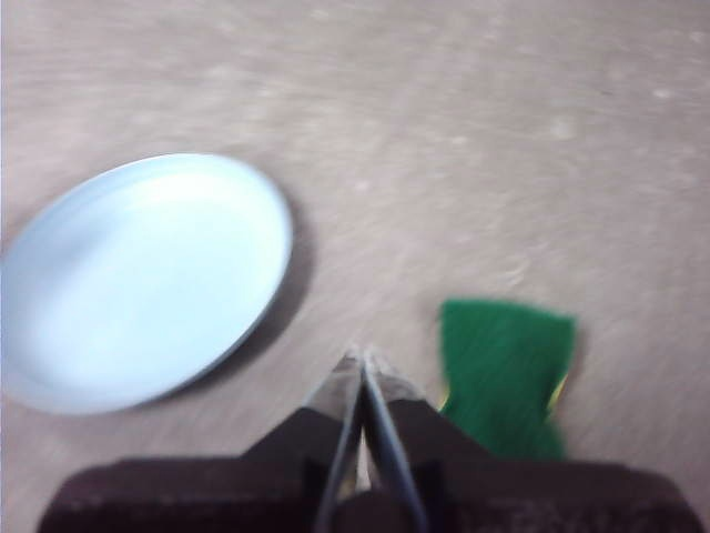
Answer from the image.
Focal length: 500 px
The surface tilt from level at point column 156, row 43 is 0°.
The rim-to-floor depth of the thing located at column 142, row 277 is 1.9 cm.
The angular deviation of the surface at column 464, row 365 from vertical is 83°.
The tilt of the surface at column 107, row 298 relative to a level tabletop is 1°.
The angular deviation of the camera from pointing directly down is 36°.
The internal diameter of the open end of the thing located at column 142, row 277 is 19.1 cm.
